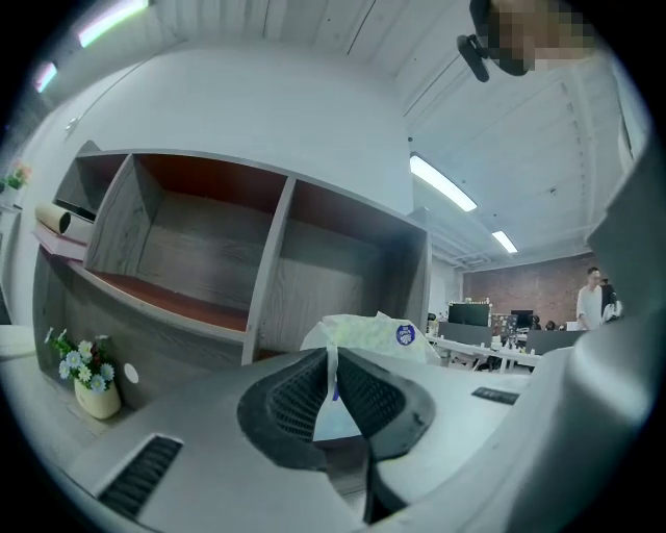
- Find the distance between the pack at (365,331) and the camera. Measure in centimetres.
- 12.6 centimeters
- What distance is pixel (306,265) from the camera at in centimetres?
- 31.9 centimeters
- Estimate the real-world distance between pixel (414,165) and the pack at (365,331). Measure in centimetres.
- 174.7 centimeters
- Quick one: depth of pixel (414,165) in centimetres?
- 128.7 centimeters
